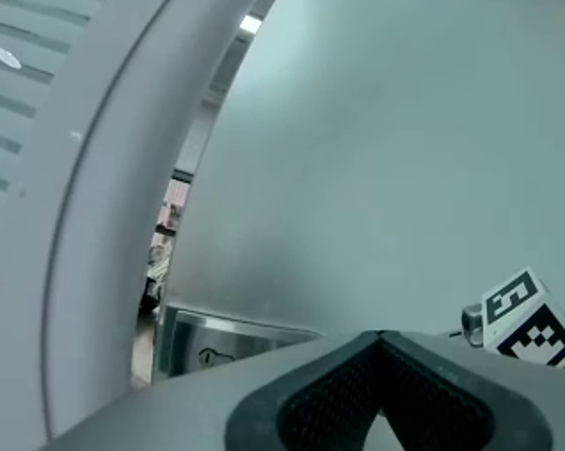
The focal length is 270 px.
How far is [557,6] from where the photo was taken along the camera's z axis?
383mm

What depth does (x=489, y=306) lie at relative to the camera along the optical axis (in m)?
0.192

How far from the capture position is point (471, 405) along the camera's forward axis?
53mm

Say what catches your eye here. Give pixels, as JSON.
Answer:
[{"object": "door", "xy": [405, 110]}]

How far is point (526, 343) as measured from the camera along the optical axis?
13.7 centimetres
